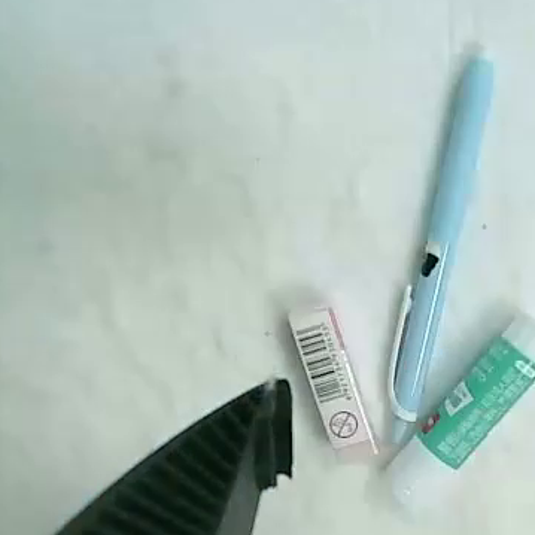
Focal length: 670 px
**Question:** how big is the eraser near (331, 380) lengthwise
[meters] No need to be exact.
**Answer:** 0.06 m

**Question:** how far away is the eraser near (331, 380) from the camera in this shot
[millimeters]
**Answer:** 252 mm

